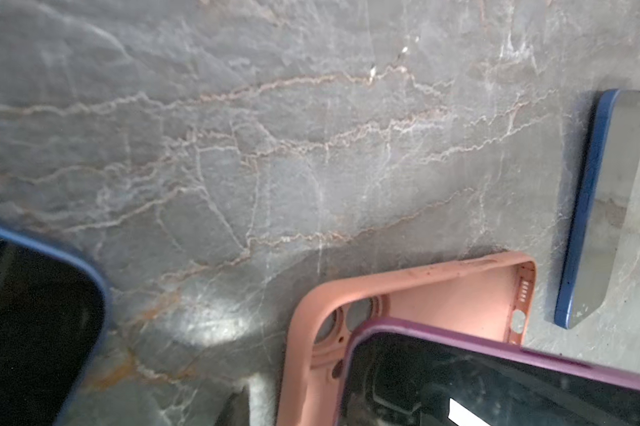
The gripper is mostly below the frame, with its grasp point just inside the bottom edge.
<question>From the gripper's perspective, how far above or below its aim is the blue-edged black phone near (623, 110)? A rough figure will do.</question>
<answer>up 50 millimeters</answer>
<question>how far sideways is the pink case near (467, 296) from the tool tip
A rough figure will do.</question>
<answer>right 79 millimeters</answer>
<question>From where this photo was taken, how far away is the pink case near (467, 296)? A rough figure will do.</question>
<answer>~156 millimeters</answer>
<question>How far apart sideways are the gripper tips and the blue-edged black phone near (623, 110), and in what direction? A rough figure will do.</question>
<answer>right 195 millimeters</answer>
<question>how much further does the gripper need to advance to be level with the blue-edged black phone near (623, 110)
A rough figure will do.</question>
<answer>~142 millimeters</answer>
